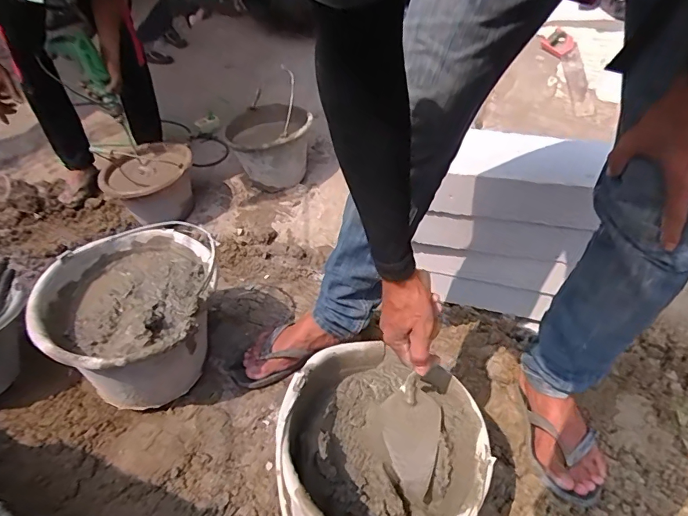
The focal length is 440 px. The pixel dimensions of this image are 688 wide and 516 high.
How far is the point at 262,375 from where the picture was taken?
2.447 ft

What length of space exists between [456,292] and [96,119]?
1540 millimetres

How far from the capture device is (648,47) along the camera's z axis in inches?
17.81

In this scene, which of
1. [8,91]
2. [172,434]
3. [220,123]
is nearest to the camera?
[172,434]

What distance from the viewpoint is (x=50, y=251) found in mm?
993

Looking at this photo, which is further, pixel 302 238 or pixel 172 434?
pixel 302 238

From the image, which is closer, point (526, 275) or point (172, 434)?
point (172, 434)

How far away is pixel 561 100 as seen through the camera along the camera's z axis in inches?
60.91

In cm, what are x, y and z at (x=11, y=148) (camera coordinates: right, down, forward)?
(-125.6, -41.2, 162.1)

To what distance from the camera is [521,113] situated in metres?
1.565

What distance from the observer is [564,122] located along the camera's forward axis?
1521 mm

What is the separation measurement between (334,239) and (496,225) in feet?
1.632

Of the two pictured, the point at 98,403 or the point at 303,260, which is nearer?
the point at 98,403

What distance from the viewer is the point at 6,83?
109.5cm

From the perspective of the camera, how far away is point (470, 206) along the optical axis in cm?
87.8

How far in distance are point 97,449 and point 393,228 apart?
58.0 cm

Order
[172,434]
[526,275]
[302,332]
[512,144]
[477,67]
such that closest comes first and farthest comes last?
[477,67]
[172,434]
[302,332]
[512,144]
[526,275]

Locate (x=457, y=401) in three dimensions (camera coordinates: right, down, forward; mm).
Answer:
(153, 194, 591)

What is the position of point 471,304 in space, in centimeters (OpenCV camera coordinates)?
(31.0, 11.3, 107.0)

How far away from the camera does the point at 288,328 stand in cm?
80.1

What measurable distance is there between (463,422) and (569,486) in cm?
21.4

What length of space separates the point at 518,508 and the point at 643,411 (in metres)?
0.344

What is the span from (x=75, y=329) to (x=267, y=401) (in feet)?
1.045
